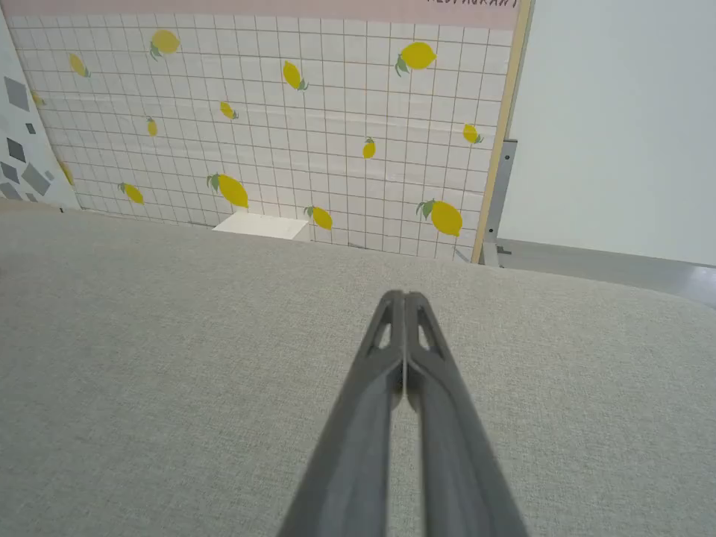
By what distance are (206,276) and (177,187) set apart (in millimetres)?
800

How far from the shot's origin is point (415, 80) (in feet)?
2.514

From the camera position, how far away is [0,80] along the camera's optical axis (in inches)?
41.29

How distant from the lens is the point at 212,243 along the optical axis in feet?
1.560

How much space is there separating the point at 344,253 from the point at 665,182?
0.929 meters

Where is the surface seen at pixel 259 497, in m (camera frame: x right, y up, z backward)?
(-0.057, -0.133, -0.218)

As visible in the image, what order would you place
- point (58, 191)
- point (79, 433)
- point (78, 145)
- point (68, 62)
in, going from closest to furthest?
point (79, 433)
point (68, 62)
point (78, 145)
point (58, 191)

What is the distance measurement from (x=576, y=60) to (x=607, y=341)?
776mm

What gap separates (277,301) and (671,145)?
102.0 centimetres

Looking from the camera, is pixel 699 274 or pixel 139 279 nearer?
pixel 139 279

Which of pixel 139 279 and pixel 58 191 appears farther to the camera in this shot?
pixel 58 191

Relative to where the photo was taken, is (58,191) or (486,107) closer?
(486,107)

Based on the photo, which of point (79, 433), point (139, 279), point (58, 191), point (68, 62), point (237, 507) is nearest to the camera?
point (237, 507)

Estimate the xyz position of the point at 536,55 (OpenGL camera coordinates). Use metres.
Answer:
(0.416, 0.497, -0.816)

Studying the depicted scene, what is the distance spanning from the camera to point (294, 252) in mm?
456

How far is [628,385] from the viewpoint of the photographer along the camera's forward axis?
0.917ft

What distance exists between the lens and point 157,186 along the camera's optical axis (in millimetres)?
1103

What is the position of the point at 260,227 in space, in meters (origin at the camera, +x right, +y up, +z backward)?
(-0.252, 0.109, -0.996)

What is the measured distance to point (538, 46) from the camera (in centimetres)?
80.5

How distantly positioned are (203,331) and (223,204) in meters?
0.817

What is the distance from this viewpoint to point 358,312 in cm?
34.9

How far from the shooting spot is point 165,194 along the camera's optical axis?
1109 mm

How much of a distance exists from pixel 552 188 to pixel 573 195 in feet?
0.203
